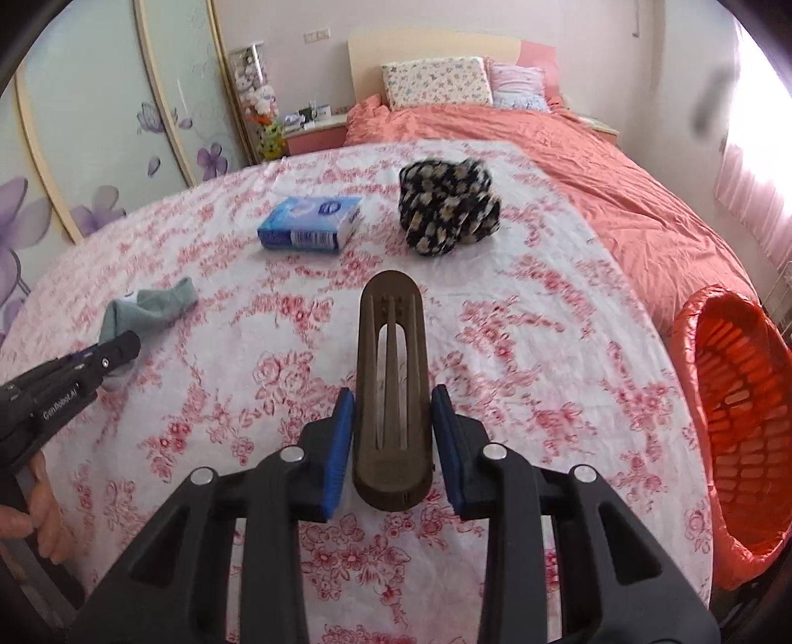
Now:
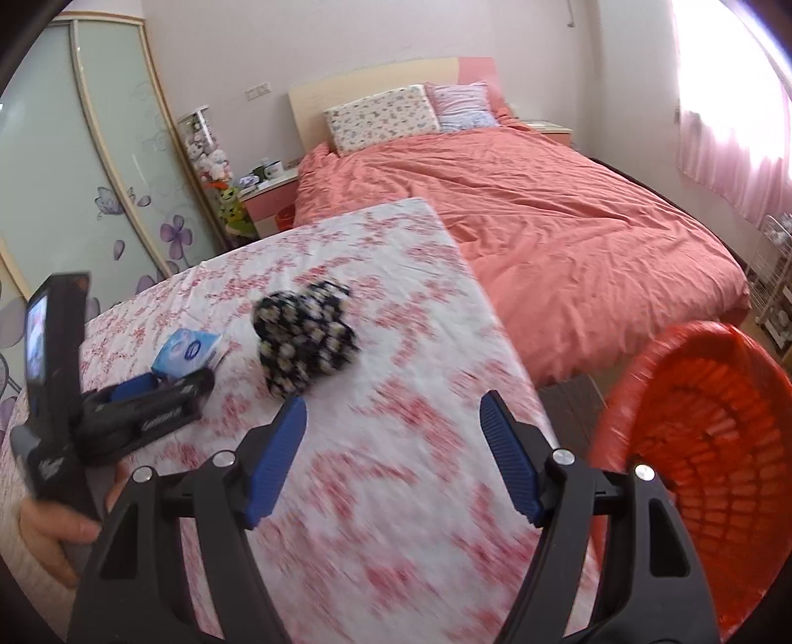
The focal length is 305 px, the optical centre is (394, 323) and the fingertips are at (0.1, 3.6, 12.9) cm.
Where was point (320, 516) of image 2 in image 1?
[481, 358]
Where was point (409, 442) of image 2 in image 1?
[552, 301]
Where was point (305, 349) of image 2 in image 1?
[470, 204]
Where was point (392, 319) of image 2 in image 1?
[515, 216]
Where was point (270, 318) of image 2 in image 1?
[433, 174]
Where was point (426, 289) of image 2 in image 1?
[538, 203]
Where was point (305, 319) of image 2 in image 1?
[472, 180]
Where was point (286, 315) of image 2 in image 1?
[457, 173]
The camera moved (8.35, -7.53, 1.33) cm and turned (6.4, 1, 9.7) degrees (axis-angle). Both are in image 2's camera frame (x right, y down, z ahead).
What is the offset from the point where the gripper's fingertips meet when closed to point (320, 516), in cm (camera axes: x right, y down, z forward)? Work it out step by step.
In image 1: (481, 358)
Lens distortion: too large to triangulate
Estimated depth ~ 13.4 cm
Right of the camera ~ -3.9 cm
Down from the camera ~ 10.2 cm
From the fingertips = (right, down, depth) - fingertips = (-3.9, 10.2, 13.4) - (0.1, 3.6, 12.9) = (-4.0, 6.6, 0.5) cm
Between the fingers? no
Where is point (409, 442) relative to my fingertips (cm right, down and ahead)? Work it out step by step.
In image 1: (552, 301)
Lens distortion: too large to triangulate
Estimated depth ~ 15.7 cm
Right of the camera ~ 0.8 cm
Down from the camera ~ 6.4 cm
From the fingertips = (right, down, depth) - fingertips = (0.8, 6.4, 15.7) - (0.1, 3.6, 12.9) = (0.7, 2.8, 2.8) cm
Between the fingers? no
